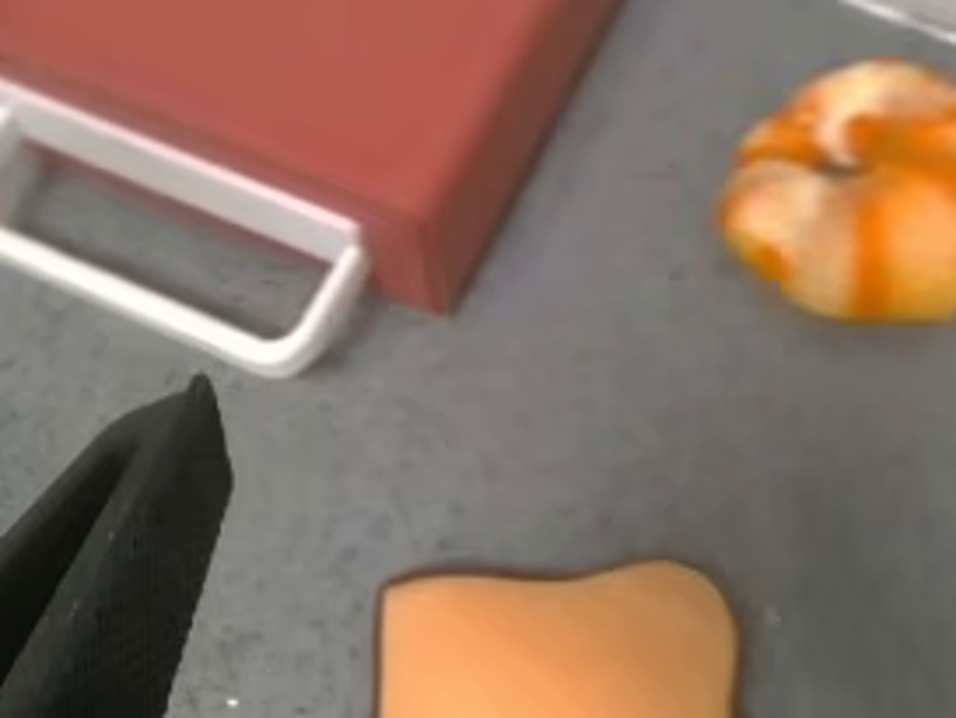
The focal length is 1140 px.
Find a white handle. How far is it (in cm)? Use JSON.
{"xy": [33, 117], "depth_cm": 40.0}
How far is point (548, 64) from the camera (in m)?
0.40
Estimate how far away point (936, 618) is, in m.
0.39
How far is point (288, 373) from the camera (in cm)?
38.1
